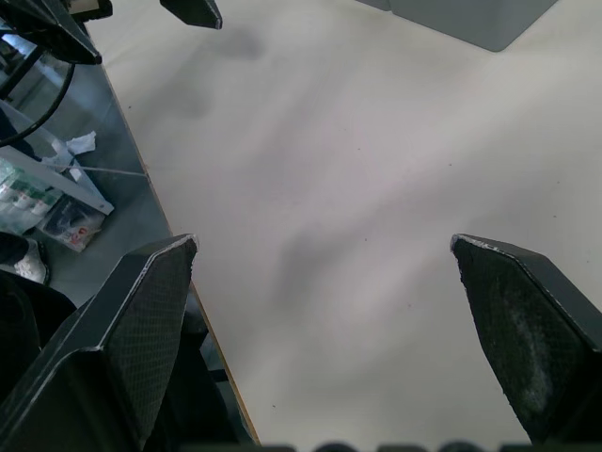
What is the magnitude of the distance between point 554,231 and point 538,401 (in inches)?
3.00

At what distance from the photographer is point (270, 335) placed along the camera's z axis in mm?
150

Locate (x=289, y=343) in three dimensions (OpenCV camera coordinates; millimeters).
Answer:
(-4, 48, 146)

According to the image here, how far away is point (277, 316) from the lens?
15.2 cm

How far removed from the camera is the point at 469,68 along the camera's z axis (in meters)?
0.166

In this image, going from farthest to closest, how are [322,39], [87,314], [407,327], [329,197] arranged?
[322,39] → [329,197] → [407,327] → [87,314]

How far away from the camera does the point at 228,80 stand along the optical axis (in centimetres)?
23.9

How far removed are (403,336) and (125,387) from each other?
0.093 meters

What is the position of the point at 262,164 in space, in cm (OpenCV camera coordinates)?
(-2.0, -3.0, 19.3)

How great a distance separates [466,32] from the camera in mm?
170

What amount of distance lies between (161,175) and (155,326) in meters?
0.171

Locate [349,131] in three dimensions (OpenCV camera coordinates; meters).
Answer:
(0.024, -0.044, 0.179)

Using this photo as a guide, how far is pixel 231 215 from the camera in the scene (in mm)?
187

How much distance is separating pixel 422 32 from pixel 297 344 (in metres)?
0.165

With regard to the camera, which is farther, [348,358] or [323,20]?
[323,20]

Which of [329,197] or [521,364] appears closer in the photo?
[521,364]

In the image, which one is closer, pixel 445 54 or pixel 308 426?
pixel 308 426

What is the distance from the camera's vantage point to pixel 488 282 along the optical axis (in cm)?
8.3

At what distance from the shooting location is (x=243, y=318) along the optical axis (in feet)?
0.522

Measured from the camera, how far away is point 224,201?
7.63 inches

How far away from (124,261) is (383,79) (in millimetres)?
156

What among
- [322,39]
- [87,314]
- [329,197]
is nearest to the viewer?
[87,314]

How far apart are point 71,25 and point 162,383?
15.8 centimetres
